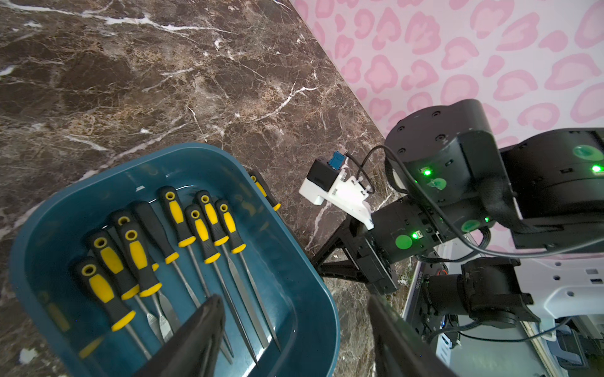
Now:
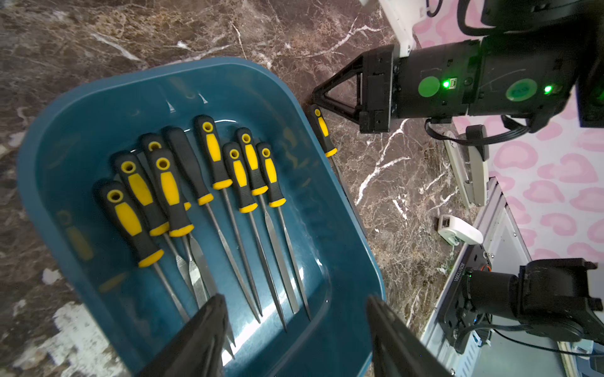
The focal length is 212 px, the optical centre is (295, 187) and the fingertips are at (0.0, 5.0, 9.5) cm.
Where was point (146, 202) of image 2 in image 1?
[117, 270]
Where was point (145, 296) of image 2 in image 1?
[119, 357]
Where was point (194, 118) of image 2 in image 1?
[157, 190]
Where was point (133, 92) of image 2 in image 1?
[106, 182]
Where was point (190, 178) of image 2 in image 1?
[157, 242]
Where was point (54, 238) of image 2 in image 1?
[40, 314]
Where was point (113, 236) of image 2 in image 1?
[86, 306]
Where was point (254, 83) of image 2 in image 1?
[209, 157]
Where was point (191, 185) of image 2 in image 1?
[158, 247]
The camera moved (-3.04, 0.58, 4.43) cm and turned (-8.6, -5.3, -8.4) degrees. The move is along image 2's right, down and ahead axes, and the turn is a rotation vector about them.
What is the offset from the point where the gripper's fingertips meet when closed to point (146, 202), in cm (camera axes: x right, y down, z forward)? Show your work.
Match in image 1: (117, 270)
Lens distortion: small
With the camera's turn undone = (117, 270) rotated by (8.6, 5.3, 8.4) degrees = (147, 209)
Disparity in y = 209 - 202 = 7 px, too small to triangulate
Estimated depth: about 15.4 cm
Right of the camera = (x - centre x) * depth / focal length = (146 - 295) * 15.4 / 212 = -10.8 cm
Down from the camera = (y - centre y) * depth / focal length = (202 - 187) * 15.4 / 212 = 1.1 cm
Offset = (right, down, depth) - fingertips = (-10.8, 1.1, 15.4) - (0.0, 5.0, 9.5) = (-10.8, -3.9, 5.9) cm
Would the fingertips close on that exact spot? no
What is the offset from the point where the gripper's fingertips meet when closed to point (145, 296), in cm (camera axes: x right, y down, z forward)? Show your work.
Match in image 1: (119, 357)
Lens distortion: small, but non-square pixels can throw off triangulation
Estimated depth: about 15.1 cm
Right of the camera: about -10.7 cm
Down from the camera: about 7.3 cm
Offset = (right, down, depth) - fingertips = (-10.7, 7.3, 15.1) - (0.0, 5.0, 9.5) = (-10.7, 2.3, 5.6) cm
Would the fingertips close on that exact spot? no
